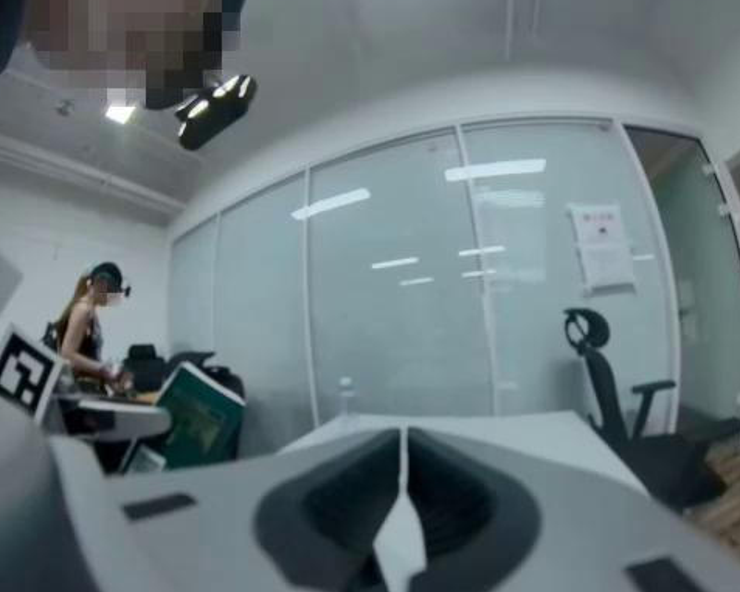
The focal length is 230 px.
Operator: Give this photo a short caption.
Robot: Gripper's view of an office with frosted glass walls
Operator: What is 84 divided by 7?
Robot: 84 divided by 7 is 12.
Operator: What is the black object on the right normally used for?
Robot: It's an office chair, used for sitting on.
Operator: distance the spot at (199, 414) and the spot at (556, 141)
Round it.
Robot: 185 cm
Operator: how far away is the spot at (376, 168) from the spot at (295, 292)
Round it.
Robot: 98 cm
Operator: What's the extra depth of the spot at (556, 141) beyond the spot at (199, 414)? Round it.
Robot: 79 cm
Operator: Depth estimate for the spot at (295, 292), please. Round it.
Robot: 157 cm
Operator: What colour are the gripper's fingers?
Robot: The gripper's fingers are black.
